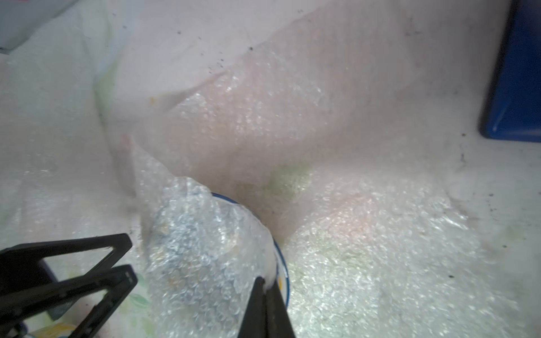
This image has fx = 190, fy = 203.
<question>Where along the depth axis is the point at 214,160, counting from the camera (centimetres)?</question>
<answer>19.2 cm</answer>
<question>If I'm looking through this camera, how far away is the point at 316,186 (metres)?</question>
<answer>0.164 m</answer>
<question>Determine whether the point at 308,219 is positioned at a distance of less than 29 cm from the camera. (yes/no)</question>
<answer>yes</answer>
